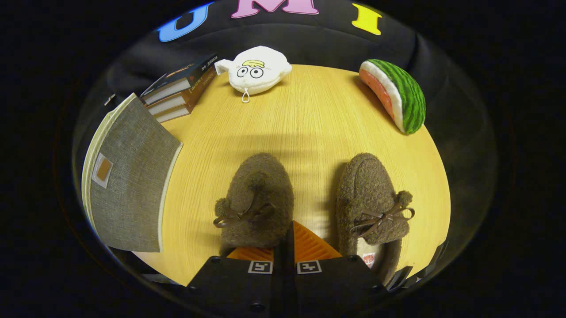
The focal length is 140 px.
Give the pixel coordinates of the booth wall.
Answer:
[318,44]

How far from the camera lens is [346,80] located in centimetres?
38.6

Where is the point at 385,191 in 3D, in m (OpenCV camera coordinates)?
(0.113, 0.035, 0.136)

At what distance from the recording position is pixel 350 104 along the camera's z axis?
0.31 meters

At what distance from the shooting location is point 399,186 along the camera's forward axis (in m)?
0.20

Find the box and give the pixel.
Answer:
(128,176)

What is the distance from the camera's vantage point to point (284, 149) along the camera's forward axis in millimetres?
242

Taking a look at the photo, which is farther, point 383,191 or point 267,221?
point 383,191

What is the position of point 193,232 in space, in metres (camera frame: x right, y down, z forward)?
(-0.153, 0.126, 0.176)

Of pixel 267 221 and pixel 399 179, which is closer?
pixel 267 221

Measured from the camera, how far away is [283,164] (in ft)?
0.75

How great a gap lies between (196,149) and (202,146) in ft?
0.05

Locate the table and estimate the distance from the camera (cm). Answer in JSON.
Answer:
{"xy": [309, 114], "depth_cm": 28.5}

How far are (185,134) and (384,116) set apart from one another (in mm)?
489

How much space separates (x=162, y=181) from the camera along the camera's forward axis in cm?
19.5

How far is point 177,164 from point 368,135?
393mm

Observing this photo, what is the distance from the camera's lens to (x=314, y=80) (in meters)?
0.37

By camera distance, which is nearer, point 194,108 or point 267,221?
point 267,221

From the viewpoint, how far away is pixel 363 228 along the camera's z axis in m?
0.12

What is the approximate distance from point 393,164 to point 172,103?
1.709ft
